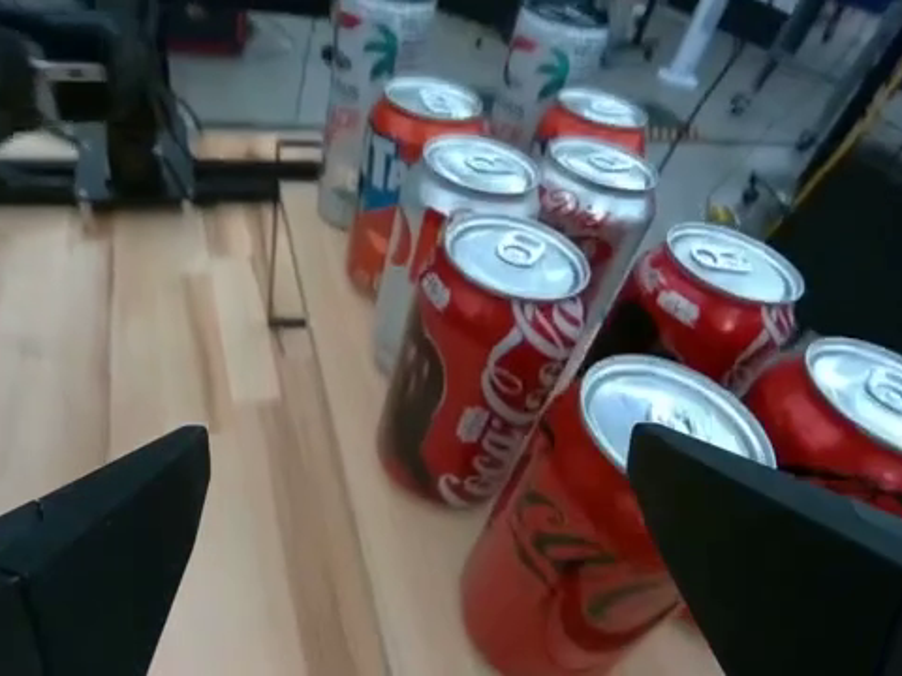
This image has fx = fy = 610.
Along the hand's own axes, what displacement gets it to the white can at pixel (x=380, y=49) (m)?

Go 0.006 meters left, 0.090 meters up and 0.297 meters forward.

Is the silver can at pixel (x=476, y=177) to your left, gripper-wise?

No.

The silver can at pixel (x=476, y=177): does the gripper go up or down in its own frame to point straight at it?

Move the gripper up.

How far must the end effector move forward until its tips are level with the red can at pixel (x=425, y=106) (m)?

Roughly 0.249 meters.

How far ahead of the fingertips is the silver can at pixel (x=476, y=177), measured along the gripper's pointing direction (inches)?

Roughly 7.1 inches ahead of the tips.

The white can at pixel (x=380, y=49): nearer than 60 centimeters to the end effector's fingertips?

Yes.

